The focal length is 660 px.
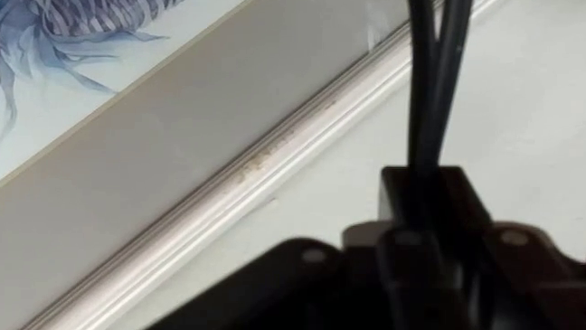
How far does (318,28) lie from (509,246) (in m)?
0.374

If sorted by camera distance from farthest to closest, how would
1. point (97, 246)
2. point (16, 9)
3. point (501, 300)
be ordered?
1. point (16, 9)
2. point (97, 246)
3. point (501, 300)

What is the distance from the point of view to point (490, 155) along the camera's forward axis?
445 millimetres

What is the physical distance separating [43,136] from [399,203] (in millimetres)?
378

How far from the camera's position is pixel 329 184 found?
0.451m

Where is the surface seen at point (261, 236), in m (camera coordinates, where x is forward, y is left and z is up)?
(0.444, 0.021, -0.047)

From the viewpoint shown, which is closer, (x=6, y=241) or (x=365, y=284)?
(x=365, y=284)

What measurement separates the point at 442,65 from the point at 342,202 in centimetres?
29.8

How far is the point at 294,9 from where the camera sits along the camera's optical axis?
488 mm

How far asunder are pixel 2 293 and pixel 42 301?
0.027 meters

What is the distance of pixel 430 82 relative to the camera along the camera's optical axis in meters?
0.154

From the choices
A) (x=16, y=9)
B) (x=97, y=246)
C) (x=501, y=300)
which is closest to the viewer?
(x=501, y=300)

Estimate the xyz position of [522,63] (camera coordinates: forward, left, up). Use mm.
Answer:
(461, -160, 71)

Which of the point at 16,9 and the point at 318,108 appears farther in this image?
the point at 16,9

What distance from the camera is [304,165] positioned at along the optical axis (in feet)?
1.496

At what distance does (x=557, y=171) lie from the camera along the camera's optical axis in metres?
0.437

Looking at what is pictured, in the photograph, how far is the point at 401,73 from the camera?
461 mm

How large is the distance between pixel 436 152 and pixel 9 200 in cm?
37.2

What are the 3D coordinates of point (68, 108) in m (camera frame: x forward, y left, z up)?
(0.474, 0.160, 0.040)

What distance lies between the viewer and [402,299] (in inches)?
3.96

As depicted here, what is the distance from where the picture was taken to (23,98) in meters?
0.479

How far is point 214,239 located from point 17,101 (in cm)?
17.8

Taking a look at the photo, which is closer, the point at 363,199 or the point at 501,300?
the point at 501,300
